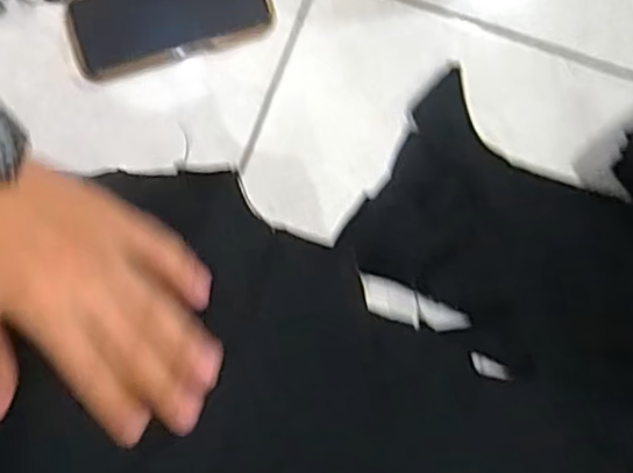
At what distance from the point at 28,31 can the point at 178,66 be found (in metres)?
0.133

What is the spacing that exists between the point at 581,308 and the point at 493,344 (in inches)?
2.54

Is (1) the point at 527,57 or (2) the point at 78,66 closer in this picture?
(2) the point at 78,66

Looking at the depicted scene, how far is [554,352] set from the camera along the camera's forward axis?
546 mm

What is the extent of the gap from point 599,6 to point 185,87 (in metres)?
0.361

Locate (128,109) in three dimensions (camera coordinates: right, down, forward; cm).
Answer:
(-15.6, -10.6, 54.5)

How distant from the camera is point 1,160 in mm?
320

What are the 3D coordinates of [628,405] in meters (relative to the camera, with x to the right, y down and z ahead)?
(0.204, 0.112, 0.541)

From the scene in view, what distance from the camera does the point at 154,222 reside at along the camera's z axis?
0.361m

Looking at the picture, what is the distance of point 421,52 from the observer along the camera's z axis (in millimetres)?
594

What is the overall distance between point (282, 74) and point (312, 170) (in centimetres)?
8.5

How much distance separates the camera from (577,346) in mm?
545

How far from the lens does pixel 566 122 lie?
605mm

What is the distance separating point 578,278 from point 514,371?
0.268ft

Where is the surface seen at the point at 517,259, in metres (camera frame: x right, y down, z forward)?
(0.142, 0.014, 0.560)

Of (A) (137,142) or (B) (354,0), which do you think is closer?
(A) (137,142)

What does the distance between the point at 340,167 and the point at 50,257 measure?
293mm

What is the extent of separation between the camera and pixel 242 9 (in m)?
0.567

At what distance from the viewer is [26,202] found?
0.321 m

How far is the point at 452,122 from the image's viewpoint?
0.581 metres

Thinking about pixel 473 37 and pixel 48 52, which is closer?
pixel 48 52
